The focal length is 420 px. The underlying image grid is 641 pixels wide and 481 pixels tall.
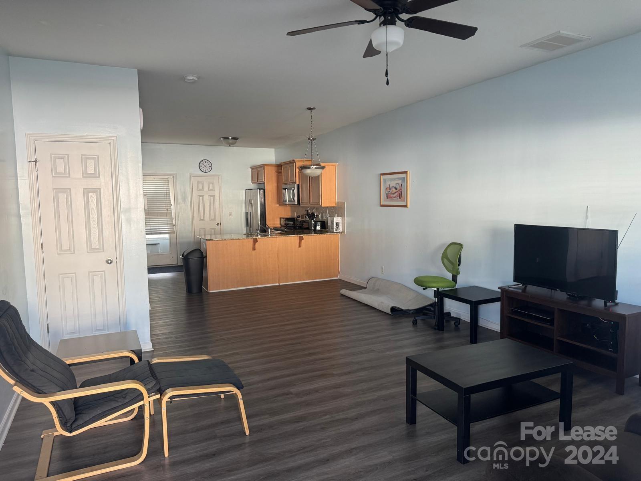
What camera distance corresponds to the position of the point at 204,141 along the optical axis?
31.3 ft

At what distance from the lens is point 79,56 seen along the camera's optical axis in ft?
12.8

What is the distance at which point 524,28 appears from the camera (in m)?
3.34

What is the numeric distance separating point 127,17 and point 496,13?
8.89ft

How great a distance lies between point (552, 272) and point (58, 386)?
4093mm

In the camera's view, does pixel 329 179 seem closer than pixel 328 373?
No

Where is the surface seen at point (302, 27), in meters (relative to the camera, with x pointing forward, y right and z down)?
(3.32, -0.14, -1.69)

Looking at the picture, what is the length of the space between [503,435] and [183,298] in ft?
17.7

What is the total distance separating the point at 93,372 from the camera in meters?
3.90

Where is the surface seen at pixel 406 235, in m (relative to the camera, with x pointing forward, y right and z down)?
(6.35, 1.31, -0.07)

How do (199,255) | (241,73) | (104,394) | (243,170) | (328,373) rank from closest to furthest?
(104,394) → (328,373) → (241,73) → (199,255) → (243,170)

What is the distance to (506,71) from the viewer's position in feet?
14.8

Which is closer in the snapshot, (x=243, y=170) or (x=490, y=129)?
(x=490, y=129)

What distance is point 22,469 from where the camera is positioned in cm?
246

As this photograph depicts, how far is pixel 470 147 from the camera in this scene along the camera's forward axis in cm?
520

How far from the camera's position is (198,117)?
22.1 feet

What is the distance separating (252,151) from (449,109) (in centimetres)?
649

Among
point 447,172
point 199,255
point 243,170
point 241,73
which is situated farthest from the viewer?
point 243,170

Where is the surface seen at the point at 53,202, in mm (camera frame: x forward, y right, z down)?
(4105, -2624, -373)

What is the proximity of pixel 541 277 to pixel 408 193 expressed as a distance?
253cm

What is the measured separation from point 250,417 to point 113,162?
2911 millimetres

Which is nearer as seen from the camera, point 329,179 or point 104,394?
point 104,394

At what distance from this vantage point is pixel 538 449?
2.58 meters
